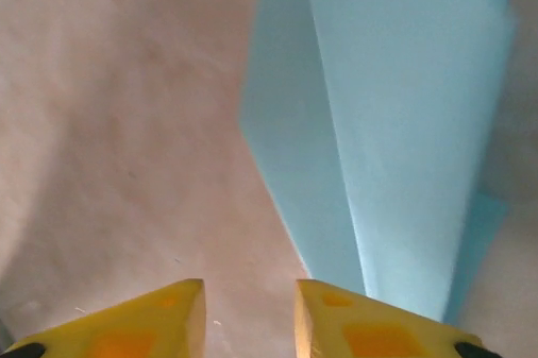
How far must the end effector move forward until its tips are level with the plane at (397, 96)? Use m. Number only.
0.067
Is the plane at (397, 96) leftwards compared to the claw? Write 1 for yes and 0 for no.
0
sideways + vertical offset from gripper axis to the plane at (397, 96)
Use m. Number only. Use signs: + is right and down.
[0.051, -0.025]
